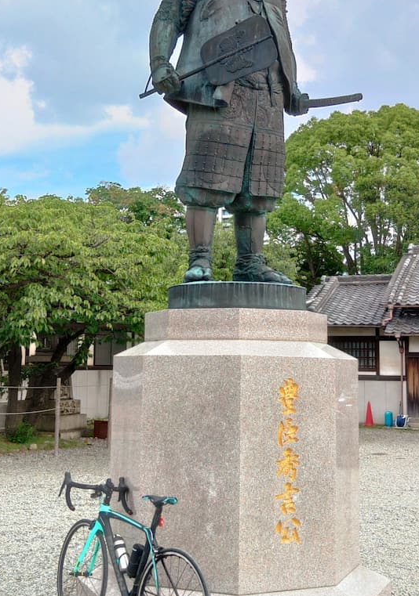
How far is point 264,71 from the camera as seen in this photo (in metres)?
4.81

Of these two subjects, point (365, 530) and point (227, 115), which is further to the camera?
point (365, 530)

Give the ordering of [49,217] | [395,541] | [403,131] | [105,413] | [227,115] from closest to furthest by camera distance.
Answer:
[227,115] < [395,541] < [49,217] < [105,413] < [403,131]

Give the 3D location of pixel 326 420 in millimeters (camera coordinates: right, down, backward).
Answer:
(658, 691, -4121)

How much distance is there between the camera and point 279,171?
16.2 ft

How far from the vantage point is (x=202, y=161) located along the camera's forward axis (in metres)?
4.66

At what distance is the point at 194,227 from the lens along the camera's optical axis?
488 centimetres

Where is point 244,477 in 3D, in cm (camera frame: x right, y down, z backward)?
(19, 96, -391)

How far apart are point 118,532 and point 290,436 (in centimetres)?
122

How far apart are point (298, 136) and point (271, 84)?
24920 mm

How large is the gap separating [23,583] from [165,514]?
193 centimetres

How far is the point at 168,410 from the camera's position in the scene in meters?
4.08

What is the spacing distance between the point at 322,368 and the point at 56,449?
1004 cm

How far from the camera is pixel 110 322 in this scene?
12313 mm

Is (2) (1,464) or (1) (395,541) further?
(2) (1,464)

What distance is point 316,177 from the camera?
2744 centimetres

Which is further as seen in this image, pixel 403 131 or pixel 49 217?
pixel 403 131

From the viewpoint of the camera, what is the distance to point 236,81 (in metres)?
4.69

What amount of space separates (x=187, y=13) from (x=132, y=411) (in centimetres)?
264

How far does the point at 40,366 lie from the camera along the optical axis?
17042 mm

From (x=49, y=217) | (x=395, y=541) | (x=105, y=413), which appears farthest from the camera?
(x=105, y=413)

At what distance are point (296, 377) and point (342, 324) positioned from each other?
15786 mm

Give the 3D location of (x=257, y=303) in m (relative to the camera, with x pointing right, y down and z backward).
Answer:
(0.29, 0.03, -4.34)
